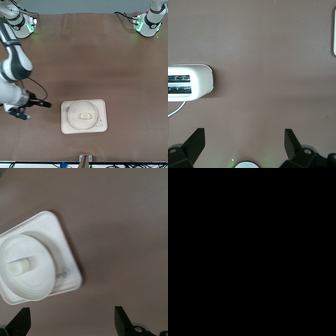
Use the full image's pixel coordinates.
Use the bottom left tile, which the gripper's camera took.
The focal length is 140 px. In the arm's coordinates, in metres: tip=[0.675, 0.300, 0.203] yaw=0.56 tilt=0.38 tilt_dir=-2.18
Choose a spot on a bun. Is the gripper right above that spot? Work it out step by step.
Bun: at (18, 267)
Going straight down, the gripper lands at: (105, 261)
Error right in the image ≈ -0.242 m
Error up in the image ≈ -0.031 m
Image right, in the arm's axes = (cos(yaw), sin(yaw)) = (cos(0.56), sin(0.56)) = (0.847, 0.531)
Image up, in the arm's axes = (-sin(yaw), cos(yaw)) = (-0.531, 0.847)
Move = error right × image right + error up × image up = -0.242 × (0.847, 0.531) + (-0.031) × (-0.531, 0.847) = (-0.189, -0.155) m
Goal = tip + move = (0.675, 0.300) + (-0.189, -0.155) = (0.486, 0.145) m
Distance to move = √((-0.189)² + (-0.155)²) = 0.244 m
Lined up (within 0.02 m)? 0.244 ≥ 0.02, so no
